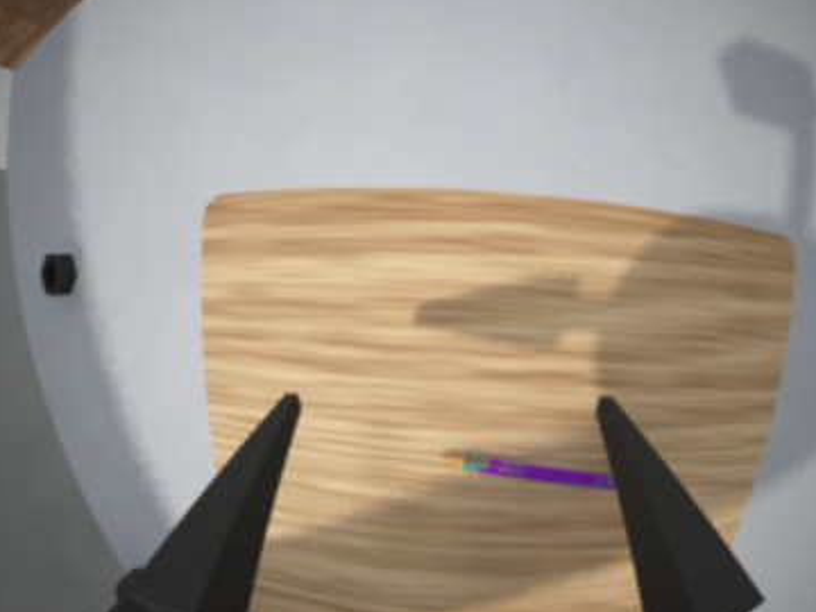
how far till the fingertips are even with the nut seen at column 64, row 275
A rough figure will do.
6 cm
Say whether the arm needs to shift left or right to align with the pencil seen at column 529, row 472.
right
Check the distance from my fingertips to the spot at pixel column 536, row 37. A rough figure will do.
16 cm
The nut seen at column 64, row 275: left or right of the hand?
left
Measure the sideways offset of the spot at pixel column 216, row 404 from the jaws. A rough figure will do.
left by 12 cm
